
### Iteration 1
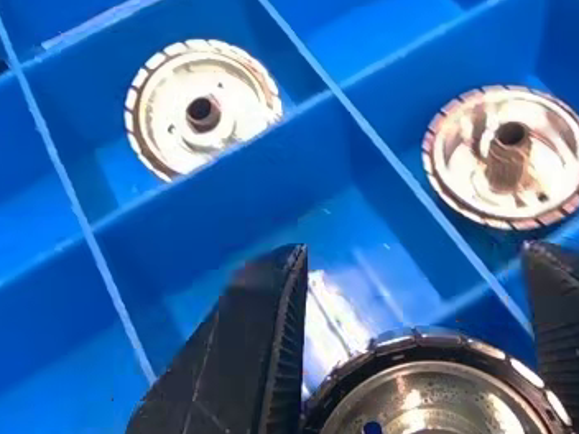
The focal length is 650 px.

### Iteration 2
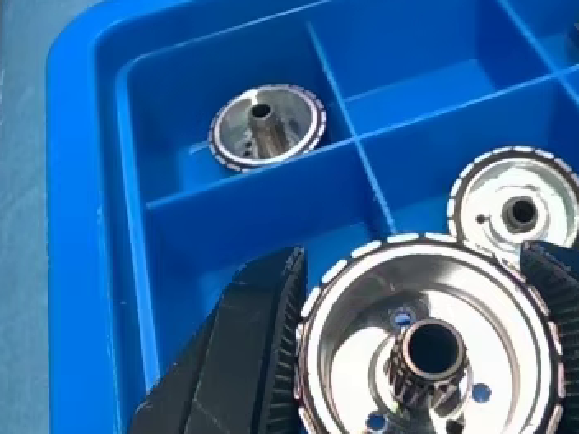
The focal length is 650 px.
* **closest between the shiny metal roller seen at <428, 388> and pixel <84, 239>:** The shiny metal roller seen at <428, 388>.
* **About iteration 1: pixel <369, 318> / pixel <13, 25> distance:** 13.0 cm.
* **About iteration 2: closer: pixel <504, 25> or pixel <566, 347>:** Pixel <566, 347>.
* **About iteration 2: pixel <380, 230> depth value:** 16.5 cm.
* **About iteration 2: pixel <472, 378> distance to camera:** 8.5 cm.
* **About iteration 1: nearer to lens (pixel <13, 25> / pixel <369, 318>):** Pixel <369, 318>.
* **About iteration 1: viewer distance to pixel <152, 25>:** 16.1 cm.
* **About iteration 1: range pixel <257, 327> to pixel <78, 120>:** 11.1 cm.
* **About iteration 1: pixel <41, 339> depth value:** 14.9 cm.
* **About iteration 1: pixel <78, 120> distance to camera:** 17.0 cm.
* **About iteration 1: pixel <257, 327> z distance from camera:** 7.9 cm.
